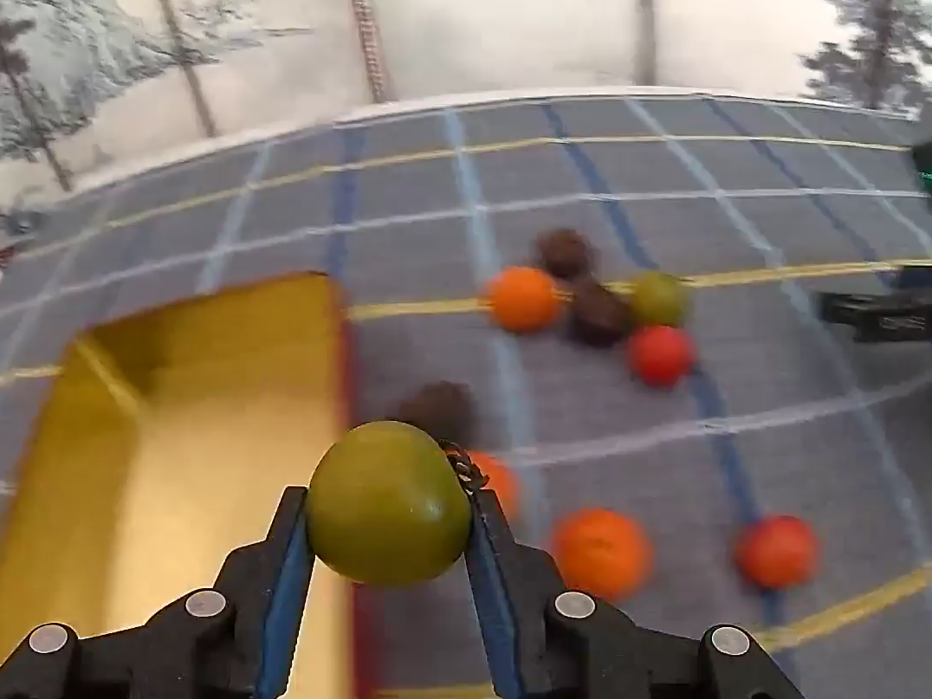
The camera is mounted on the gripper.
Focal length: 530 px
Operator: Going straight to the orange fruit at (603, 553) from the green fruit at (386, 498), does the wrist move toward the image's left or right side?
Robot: Right
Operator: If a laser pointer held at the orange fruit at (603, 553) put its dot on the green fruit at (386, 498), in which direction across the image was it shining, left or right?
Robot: Left
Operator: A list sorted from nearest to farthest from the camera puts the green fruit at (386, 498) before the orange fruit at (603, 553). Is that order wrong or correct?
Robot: Correct
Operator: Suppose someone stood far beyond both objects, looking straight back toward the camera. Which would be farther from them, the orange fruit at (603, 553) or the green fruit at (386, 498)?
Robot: The green fruit
